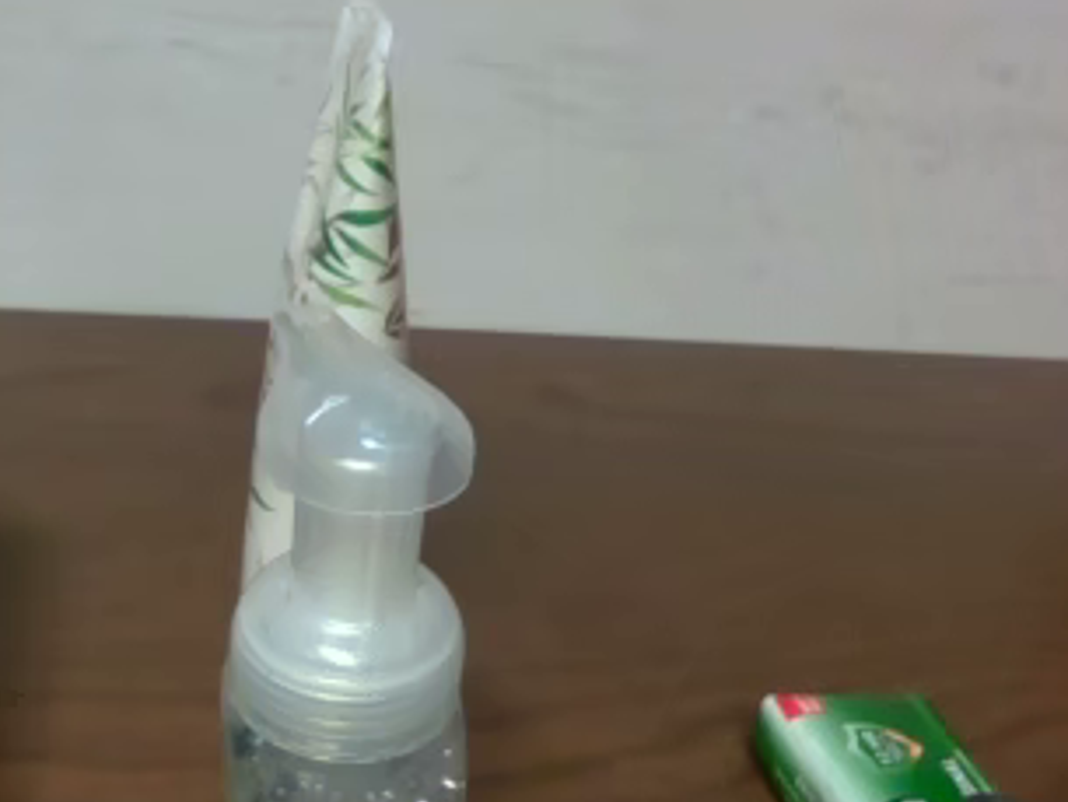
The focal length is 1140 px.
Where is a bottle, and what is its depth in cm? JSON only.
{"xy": [341, 677], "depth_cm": 18.4}
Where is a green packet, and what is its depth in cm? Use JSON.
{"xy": [863, 761], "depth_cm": 32.0}
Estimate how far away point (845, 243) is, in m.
0.613
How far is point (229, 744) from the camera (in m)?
0.202
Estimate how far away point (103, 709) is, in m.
0.353
